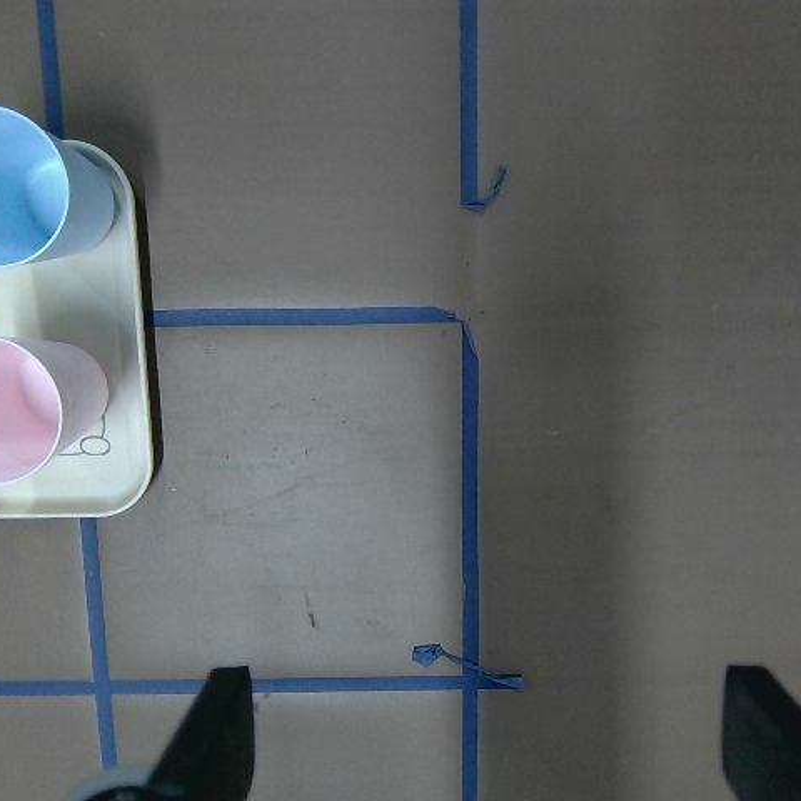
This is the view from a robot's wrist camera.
To line the hand up with the cup located at <5, 196>, how far left or right, and how far up or down? In mm, please.
=> left by 257, up by 143
how far forward must the claw go to be level with the cup located at <5, 196>
In mm, please.
=> 292
